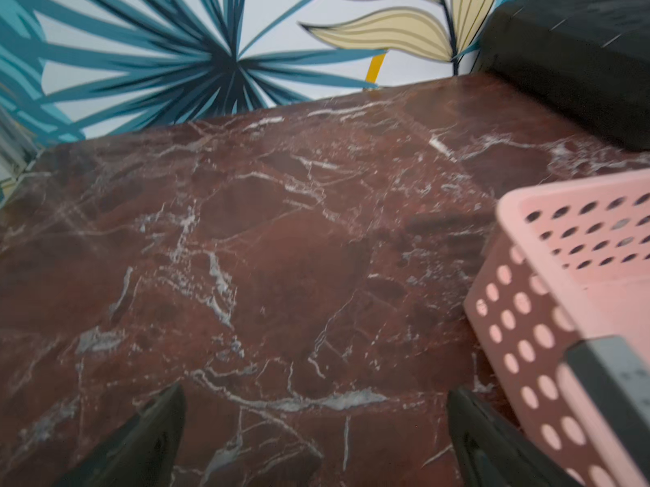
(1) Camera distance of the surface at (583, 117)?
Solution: approx. 320 mm
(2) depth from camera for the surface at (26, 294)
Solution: approx. 202 mm
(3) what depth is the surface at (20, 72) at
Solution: approx. 315 mm
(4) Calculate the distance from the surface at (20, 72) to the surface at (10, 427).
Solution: approx. 388 mm
